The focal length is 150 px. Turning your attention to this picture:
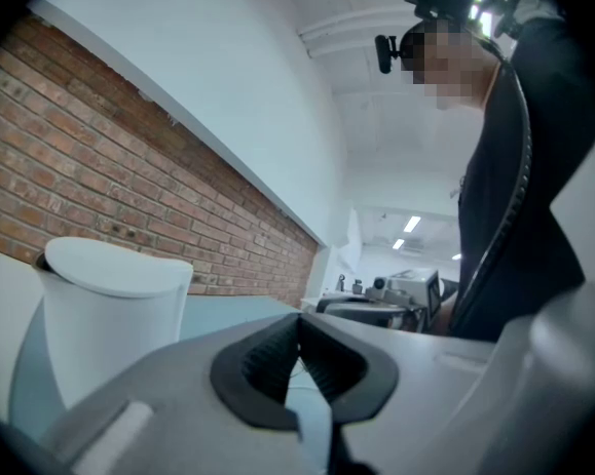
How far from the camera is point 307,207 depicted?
1304mm

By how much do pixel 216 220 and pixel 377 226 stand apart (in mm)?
5034

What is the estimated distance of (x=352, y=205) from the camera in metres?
2.115

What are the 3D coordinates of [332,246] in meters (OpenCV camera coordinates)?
(0.468, 0.124, 2.043)

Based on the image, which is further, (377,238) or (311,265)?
(377,238)

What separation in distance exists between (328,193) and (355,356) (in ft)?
5.859

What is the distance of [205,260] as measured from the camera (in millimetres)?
685

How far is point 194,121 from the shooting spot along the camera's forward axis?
1.367 ft

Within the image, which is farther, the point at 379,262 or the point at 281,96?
the point at 379,262

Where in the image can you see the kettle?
(112, 317)

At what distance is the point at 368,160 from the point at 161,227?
270.8cm

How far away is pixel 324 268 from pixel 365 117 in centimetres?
210.0

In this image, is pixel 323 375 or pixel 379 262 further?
pixel 379 262

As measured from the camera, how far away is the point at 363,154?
7.541 feet

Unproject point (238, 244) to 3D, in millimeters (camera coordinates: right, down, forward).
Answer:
(-347, 43, 878)

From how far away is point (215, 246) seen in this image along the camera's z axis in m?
0.731

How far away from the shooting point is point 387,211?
204.0 centimetres

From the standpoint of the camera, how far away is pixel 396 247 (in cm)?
568.0
